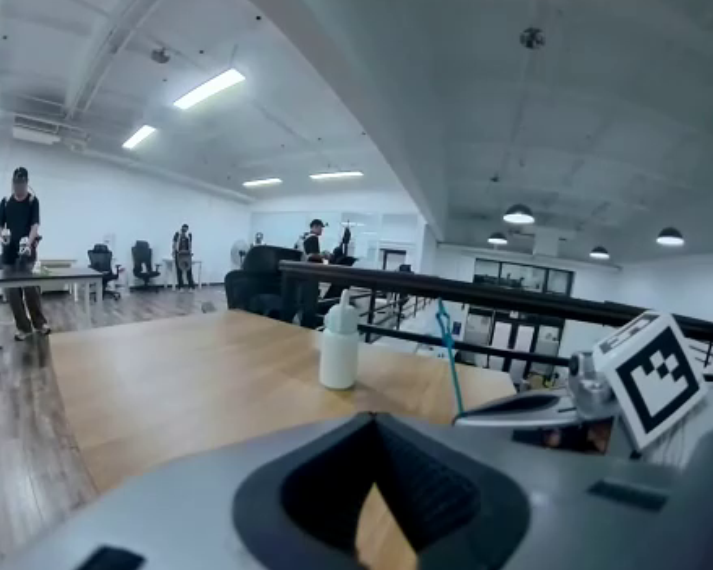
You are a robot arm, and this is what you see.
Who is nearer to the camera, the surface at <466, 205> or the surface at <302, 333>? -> the surface at <302, 333>
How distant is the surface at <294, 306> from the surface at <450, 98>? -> 3.63 meters
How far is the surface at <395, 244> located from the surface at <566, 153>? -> 3.99 meters
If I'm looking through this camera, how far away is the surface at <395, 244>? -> 5.60 meters
